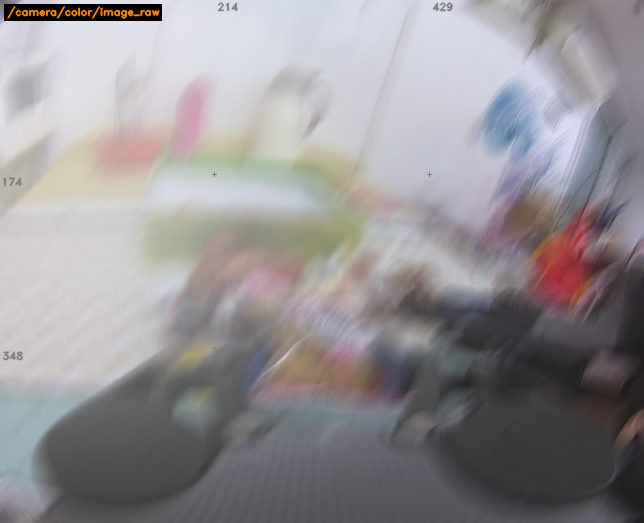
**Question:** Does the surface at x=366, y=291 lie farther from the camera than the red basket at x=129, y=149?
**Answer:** no

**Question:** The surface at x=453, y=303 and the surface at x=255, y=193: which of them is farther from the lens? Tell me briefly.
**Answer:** Farther: the surface at x=255, y=193

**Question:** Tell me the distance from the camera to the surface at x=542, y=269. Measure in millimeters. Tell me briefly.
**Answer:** It's 896 mm away.

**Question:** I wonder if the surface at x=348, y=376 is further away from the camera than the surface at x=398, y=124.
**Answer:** no

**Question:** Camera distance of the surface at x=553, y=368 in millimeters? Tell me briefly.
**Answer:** 120 mm from the camera.

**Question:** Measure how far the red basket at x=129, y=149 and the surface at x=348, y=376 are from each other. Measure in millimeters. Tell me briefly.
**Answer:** 610 mm or so.

